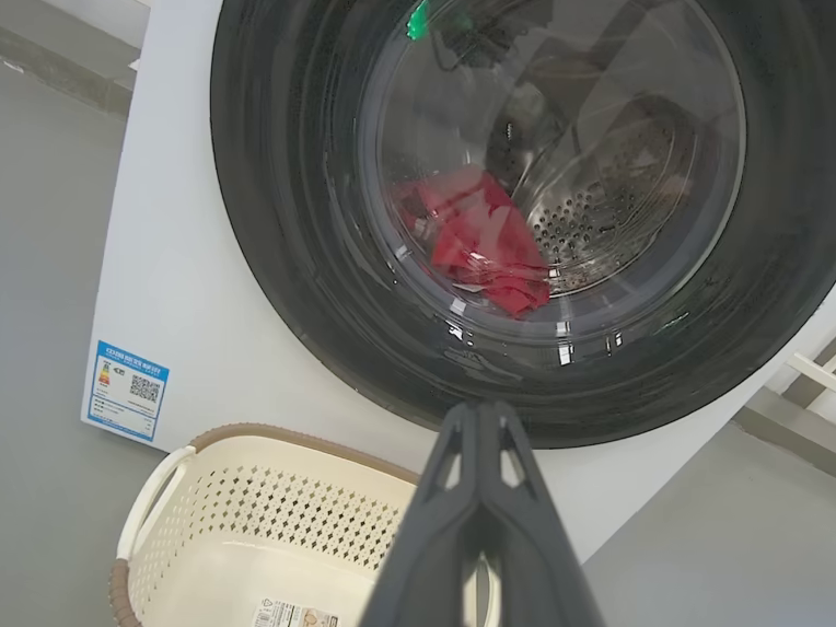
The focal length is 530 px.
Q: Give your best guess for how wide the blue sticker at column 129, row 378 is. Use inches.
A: 2.5 inches or so.
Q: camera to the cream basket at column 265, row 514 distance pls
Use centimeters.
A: It's roughly 50.0 centimeters from the lens.
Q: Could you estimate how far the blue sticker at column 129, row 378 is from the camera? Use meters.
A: About 0.460 meters from the camera.
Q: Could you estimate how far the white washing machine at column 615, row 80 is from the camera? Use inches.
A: 15.5 inches.
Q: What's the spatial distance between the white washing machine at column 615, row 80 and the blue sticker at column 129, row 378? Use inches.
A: I get 18.8 inches.
